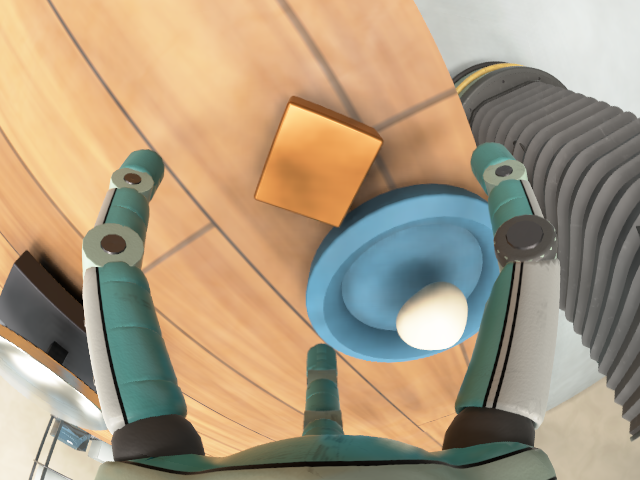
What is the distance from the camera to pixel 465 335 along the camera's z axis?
0.752ft

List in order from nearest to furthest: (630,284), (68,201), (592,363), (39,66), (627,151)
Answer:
(39,66), (68,201), (630,284), (627,151), (592,363)

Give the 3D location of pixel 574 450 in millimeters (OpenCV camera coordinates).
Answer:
(3216, 2660, 2201)

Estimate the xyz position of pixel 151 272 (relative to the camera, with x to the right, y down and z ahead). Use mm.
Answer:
(-133, 26, 215)

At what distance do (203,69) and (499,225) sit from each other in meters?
0.15

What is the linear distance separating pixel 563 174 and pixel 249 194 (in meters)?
0.48

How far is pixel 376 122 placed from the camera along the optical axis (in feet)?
0.52

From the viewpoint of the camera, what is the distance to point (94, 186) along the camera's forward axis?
0.560ft

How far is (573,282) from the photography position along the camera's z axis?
1.413 ft

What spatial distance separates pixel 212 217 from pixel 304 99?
95 millimetres

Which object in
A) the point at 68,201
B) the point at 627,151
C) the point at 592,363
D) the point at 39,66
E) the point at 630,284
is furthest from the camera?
the point at 592,363

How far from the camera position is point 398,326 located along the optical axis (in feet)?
0.61

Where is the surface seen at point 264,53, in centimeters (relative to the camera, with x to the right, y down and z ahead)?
(-2.9, -9.6, 13.4)

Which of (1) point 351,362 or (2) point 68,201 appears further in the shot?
(1) point 351,362

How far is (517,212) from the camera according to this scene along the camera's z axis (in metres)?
0.07

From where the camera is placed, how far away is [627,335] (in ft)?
0.90

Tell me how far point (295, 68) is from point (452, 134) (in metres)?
0.10

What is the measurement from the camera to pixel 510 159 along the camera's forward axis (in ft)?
0.30

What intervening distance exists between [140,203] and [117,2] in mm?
136

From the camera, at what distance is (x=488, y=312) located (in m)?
0.06

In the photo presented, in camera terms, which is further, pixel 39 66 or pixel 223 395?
pixel 223 395

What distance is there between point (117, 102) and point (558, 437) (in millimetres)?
4768

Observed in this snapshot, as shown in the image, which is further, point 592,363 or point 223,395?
point 592,363
